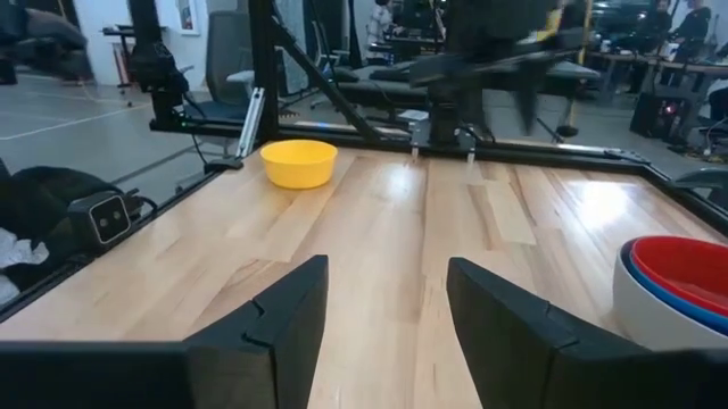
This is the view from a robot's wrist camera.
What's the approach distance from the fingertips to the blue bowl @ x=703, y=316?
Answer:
Roughly 119 mm.
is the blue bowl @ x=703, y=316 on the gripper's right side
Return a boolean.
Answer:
True
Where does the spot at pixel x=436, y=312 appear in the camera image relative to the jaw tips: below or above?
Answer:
Below.
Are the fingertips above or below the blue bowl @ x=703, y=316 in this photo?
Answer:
Above.
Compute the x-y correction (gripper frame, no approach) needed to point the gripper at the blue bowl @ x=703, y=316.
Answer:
Right by 230 mm; down by 107 mm.
